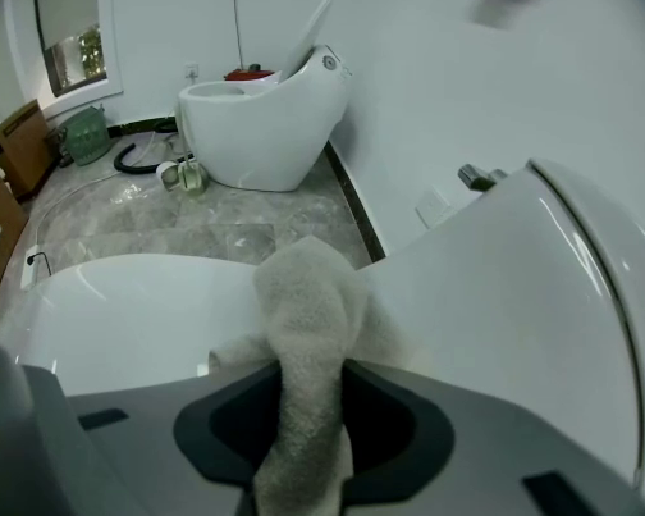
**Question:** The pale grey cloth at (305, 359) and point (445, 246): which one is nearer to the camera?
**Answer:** The pale grey cloth at (305, 359)

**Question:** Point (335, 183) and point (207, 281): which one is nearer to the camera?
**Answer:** Point (207, 281)

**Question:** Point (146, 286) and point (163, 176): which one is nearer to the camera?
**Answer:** Point (146, 286)

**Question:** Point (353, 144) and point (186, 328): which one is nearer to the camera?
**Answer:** Point (186, 328)

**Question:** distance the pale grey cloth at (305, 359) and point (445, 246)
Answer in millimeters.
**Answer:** Approximately 157mm

